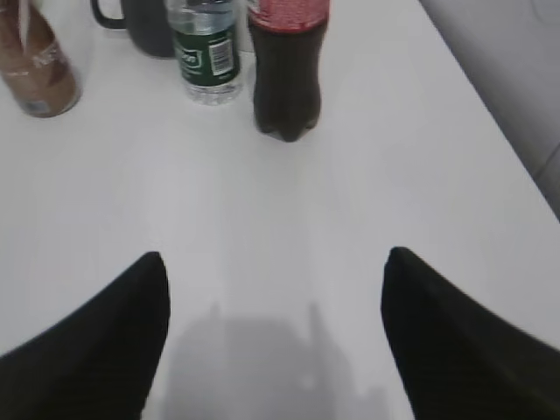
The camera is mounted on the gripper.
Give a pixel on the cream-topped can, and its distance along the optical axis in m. This image doesn't seem to have a cream-topped can in it.
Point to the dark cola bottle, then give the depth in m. (289,71), 0.319m
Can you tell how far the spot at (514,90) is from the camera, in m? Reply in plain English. Its depth is about 0.409m.
